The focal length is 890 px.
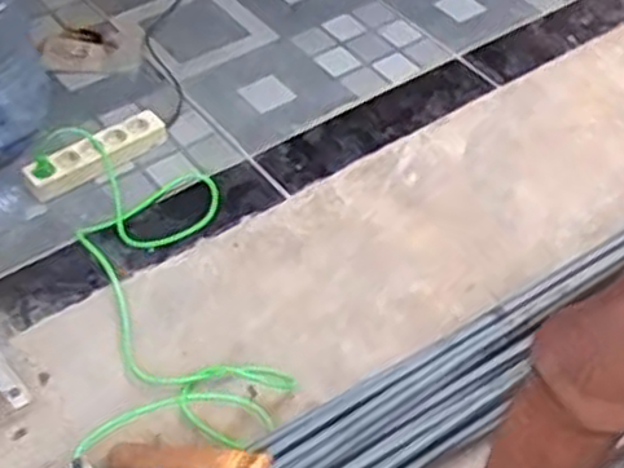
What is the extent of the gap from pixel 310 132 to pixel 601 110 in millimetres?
601

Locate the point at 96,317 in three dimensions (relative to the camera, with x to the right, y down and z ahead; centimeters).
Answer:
(-31.4, 12.1, 131.9)

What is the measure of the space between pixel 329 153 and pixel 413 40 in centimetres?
41.1

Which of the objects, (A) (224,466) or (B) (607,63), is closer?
(A) (224,466)

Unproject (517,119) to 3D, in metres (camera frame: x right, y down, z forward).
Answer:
(0.401, -0.224, 1.729)

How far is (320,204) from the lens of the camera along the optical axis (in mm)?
1519

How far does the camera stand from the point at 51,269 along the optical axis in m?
1.383

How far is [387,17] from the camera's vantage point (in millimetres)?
1907

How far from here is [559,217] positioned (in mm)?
1594

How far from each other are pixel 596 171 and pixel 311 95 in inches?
22.15

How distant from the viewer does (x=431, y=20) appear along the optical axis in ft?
6.266

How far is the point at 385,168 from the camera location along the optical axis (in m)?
1.590

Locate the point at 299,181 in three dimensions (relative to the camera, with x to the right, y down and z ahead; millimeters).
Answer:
(-21, -90, 1538)

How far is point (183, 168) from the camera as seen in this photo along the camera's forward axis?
60.33 inches

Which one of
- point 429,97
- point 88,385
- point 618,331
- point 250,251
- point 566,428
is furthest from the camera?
point 429,97

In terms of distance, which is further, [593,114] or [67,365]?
[593,114]

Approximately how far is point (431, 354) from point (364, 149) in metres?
0.485

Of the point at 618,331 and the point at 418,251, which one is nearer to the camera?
the point at 618,331

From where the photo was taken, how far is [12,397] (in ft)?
3.958

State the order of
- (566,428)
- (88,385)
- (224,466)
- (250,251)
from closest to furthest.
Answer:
(566,428)
(224,466)
(88,385)
(250,251)

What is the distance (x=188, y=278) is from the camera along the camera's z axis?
1404 millimetres

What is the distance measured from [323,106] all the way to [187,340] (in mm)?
585

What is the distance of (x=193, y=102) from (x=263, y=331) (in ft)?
1.689
